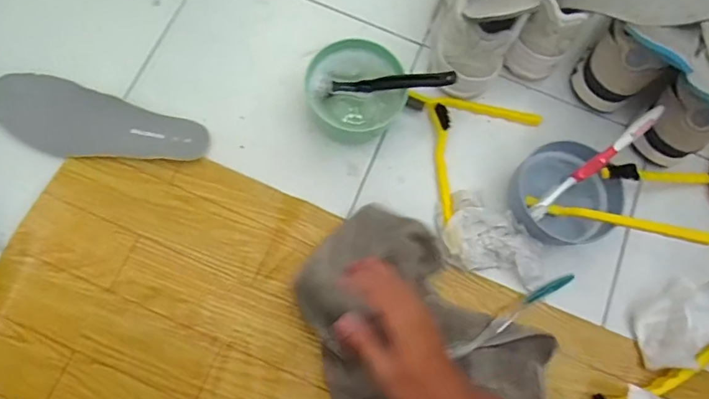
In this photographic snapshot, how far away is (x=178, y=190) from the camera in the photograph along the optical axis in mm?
541

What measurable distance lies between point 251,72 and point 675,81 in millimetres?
472

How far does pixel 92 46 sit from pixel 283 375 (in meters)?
0.441

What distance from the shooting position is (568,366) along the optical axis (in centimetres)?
54.3

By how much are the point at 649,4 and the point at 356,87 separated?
303 mm

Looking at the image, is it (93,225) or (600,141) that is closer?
(93,225)

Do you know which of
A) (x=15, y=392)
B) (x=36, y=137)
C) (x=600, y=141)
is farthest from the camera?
(x=600, y=141)

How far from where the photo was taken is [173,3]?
1.964ft

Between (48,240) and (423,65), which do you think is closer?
(48,240)

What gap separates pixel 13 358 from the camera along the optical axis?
1.583 ft

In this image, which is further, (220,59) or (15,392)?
(220,59)

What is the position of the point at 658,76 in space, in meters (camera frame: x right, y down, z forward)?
(0.327, -0.133, 0.541)

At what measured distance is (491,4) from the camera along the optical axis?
53.8cm

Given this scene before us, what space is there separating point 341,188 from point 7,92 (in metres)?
0.398

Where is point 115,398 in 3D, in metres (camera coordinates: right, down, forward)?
(-0.238, 0.199, 0.490)

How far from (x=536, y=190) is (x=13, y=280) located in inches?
21.82

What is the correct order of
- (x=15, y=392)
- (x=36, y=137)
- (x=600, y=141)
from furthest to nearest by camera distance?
(x=600, y=141) → (x=36, y=137) → (x=15, y=392)

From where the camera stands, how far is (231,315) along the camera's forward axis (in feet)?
1.696

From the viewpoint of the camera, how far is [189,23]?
59.2 centimetres

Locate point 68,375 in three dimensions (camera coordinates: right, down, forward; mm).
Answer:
(-287, 177, 490)

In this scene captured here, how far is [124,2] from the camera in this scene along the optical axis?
1.960 feet

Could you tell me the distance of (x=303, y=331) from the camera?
1.712 ft

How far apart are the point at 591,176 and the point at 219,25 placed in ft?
1.550
